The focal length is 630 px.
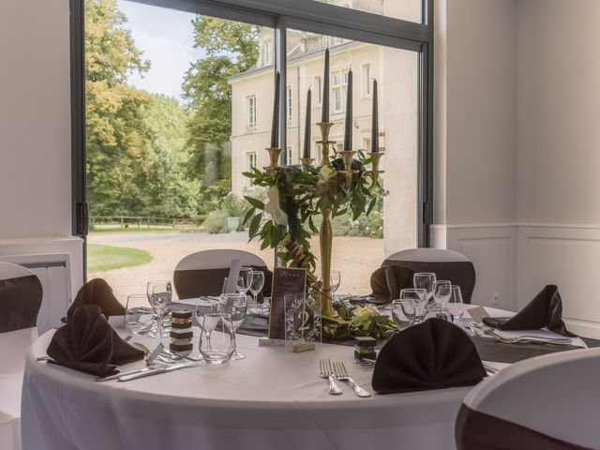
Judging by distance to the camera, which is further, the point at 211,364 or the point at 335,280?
the point at 335,280

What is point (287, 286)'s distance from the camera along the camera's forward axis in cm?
174

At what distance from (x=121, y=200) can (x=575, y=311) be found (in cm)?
355

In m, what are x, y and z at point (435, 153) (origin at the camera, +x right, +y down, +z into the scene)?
(1.09, -0.57, 5.01)

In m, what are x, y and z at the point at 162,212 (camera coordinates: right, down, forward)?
(-0.84, -0.08, 3.81)

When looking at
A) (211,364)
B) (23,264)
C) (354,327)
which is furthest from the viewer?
(23,264)

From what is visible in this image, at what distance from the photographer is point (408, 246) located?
16.4ft

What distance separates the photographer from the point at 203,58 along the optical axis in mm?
3994

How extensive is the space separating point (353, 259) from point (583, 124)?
2113 mm

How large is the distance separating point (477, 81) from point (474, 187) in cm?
86

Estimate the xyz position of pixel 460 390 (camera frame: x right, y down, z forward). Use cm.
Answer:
(33, 34, 129)

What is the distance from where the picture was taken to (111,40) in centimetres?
361

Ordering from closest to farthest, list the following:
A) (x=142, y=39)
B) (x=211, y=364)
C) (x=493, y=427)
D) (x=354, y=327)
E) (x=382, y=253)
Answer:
(x=493, y=427)
(x=211, y=364)
(x=354, y=327)
(x=142, y=39)
(x=382, y=253)

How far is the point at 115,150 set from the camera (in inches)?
142

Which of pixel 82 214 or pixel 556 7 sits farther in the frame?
pixel 556 7

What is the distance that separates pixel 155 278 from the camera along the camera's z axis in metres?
3.78

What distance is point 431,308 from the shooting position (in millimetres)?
1740

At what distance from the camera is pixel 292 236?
184cm

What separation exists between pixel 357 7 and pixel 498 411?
4.15 metres

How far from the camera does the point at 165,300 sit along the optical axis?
1866 millimetres

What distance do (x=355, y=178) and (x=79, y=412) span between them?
0.97 meters

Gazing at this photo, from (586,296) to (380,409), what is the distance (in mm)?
4192
